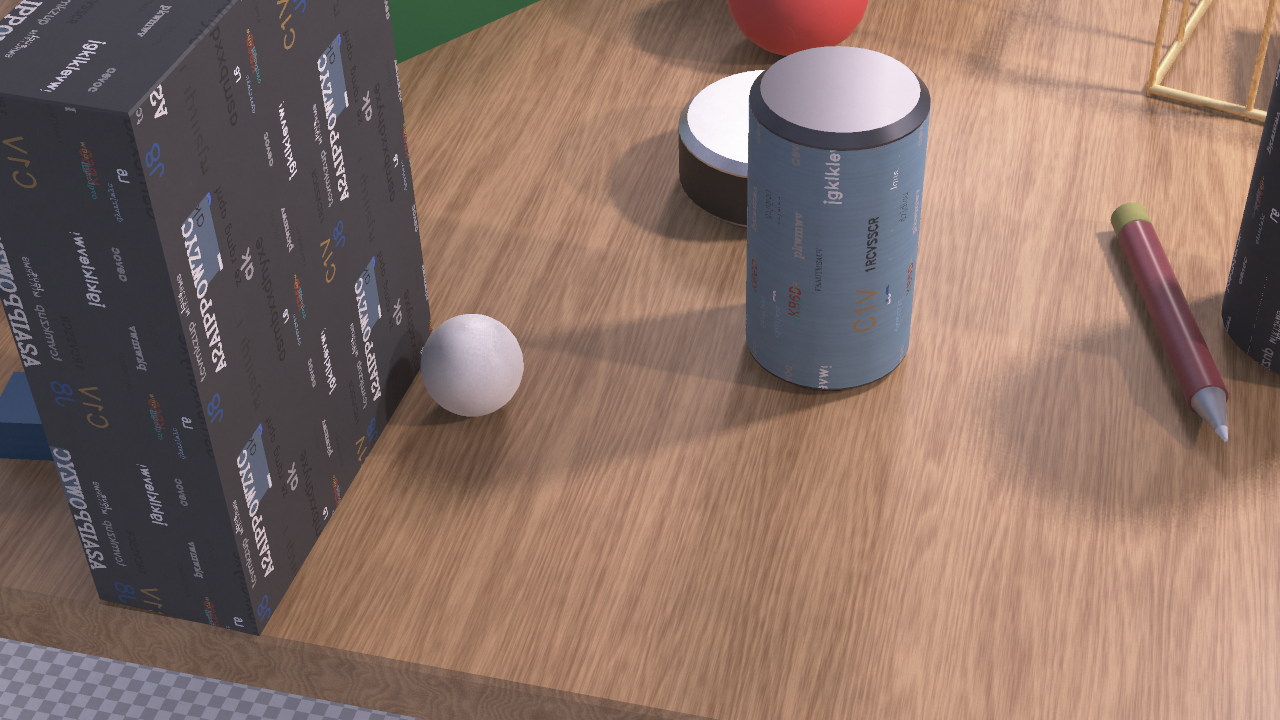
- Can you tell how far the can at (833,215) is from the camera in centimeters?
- About 65.9 centimetres.
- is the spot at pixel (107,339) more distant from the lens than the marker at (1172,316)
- No
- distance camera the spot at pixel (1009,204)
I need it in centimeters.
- Around 81.0 centimetres.
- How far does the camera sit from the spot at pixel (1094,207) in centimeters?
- Roughly 80.7 centimetres.
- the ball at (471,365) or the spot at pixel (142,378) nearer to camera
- The closer one is the spot at pixel (142,378).
